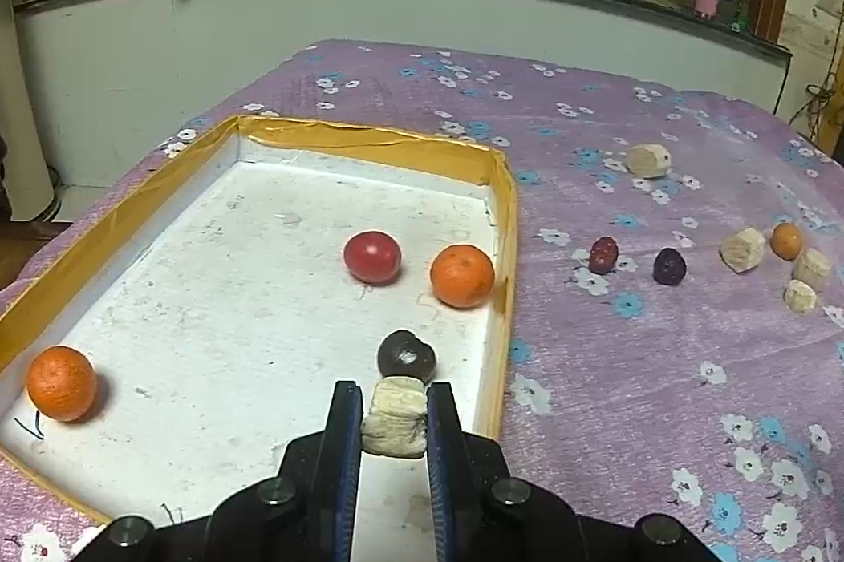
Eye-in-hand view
If the goal is to get the purple flowered cloth @ (716, 407) farther from the photo's vertical midline, should I tap its right or left side? -> left
If the purple flowered cloth @ (716, 407) were slid straight up to the top edge of the photo, would it still be in the left half? -> no
